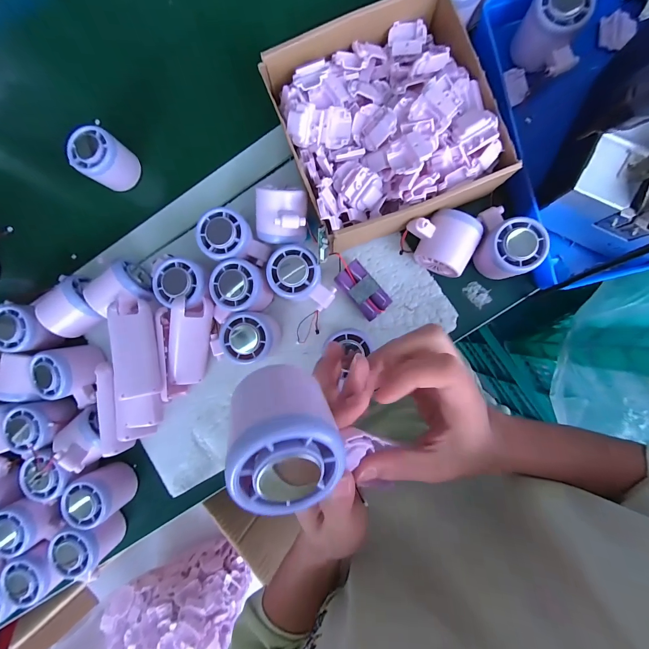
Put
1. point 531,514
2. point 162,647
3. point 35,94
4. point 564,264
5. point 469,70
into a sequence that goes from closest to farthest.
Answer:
point 531,514
point 469,70
point 564,264
point 162,647
point 35,94

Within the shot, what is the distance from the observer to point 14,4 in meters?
0.516

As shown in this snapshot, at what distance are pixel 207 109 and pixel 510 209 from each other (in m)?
0.702

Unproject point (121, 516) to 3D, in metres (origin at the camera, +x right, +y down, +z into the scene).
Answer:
(-0.260, 0.246, 0.401)

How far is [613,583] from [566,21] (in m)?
0.467

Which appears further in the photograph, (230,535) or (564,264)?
(230,535)

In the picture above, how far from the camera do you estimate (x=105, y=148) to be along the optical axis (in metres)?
0.361

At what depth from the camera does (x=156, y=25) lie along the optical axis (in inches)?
23.34

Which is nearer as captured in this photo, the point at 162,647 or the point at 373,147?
the point at 373,147

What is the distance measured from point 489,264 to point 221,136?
721mm

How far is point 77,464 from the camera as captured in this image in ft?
1.138

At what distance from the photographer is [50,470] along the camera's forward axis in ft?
1.155

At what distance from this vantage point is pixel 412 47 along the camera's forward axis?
1.080ft

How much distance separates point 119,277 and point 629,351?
0.589m

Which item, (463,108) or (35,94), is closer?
(463,108)

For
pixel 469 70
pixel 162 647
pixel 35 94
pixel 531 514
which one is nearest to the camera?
pixel 531 514

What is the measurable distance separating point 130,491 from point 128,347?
0.646 ft

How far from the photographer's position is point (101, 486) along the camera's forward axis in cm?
36.1

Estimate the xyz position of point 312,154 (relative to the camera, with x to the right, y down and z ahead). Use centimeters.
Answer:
(-1.2, -17.7, 32.7)

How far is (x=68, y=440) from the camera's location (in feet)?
1.184

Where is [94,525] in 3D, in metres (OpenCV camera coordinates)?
(-0.259, 0.226, 0.353)

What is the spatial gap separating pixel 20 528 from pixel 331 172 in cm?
53.9

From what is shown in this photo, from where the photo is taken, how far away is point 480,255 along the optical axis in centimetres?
34.3
